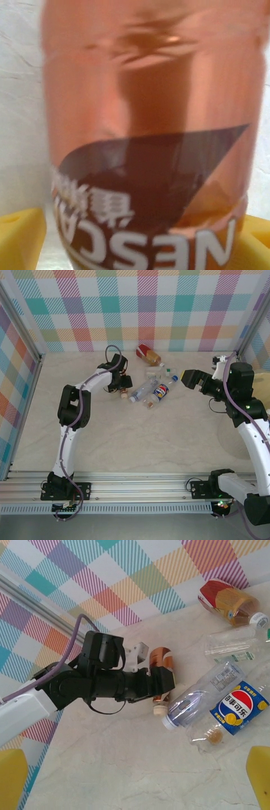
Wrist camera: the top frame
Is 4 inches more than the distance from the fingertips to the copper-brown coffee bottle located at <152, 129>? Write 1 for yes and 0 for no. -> 1
